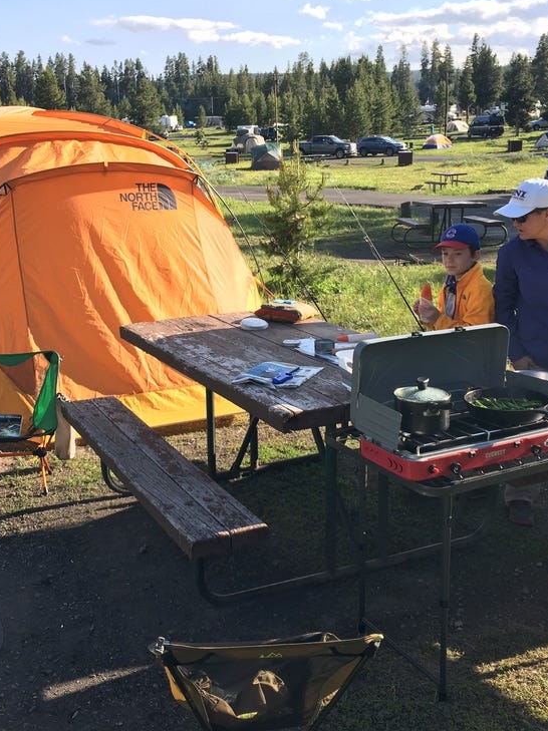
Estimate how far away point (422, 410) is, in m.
2.850
